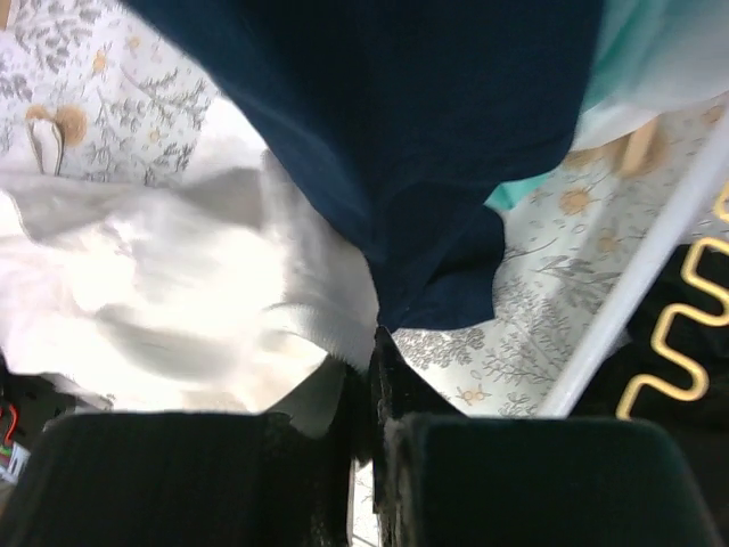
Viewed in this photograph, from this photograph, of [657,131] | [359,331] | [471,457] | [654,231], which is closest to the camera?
[471,457]

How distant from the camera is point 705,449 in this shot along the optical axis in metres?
0.237

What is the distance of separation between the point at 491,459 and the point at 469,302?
30.2 centimetres

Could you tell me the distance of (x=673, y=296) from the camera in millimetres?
268

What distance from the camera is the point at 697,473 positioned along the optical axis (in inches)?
9.21

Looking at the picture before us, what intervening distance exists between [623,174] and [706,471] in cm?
19.7

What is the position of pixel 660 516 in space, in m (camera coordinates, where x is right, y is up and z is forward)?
(0.020, -0.016, 0.030)

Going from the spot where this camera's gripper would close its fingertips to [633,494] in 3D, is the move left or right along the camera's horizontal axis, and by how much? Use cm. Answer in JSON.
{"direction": "right", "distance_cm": 1.9}

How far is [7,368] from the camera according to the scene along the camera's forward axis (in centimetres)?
43.9

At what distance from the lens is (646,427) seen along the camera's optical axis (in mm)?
34

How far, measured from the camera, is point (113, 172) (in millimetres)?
418

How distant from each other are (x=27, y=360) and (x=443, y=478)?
0.515 meters

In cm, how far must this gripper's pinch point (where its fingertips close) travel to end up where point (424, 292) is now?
19.1

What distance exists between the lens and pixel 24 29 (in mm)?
436

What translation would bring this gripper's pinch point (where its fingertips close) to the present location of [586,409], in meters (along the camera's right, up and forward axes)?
(0.130, -0.059, 0.114)

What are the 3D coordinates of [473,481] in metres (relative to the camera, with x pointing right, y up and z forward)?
(0.007, -0.014, 0.032)

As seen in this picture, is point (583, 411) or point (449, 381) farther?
point (449, 381)

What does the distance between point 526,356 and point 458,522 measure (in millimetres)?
332

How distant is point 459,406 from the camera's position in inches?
13.84

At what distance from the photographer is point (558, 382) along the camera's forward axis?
237 mm

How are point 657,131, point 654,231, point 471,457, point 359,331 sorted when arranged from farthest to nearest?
point 657,131 → point 654,231 → point 359,331 → point 471,457

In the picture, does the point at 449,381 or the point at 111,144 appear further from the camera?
the point at 111,144

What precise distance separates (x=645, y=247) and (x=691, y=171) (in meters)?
0.043

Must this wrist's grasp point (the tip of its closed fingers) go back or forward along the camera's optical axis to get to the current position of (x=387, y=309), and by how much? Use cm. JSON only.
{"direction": "forward", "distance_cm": 19.1}

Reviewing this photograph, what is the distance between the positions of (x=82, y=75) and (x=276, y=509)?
20.41 inches

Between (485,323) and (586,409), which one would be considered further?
(485,323)

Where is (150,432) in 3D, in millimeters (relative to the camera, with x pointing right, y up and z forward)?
(-17, -12, 34)
